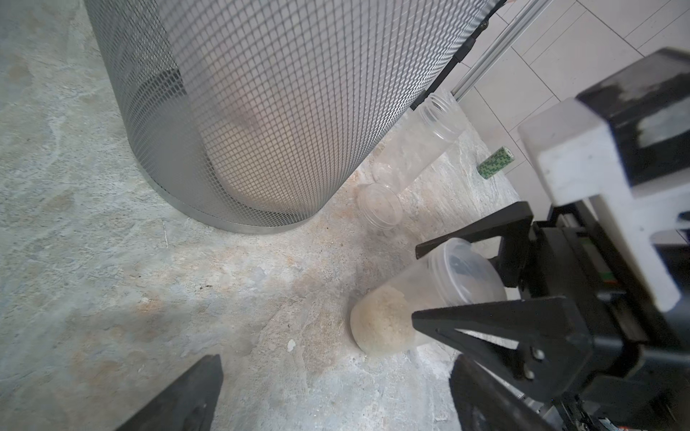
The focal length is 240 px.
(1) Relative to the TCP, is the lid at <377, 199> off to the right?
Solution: Yes
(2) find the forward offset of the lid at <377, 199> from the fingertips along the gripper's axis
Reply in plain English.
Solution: In the pointing direction, the distance still to close between the jaws and the lid at <377, 199> is 257 millimeters.
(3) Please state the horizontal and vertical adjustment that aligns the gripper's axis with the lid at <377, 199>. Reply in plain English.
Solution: In gripper coordinates, pointing the fingers straight at the lid at <377, 199> calls for a shift of 60 millimeters right and 36 millimeters down.
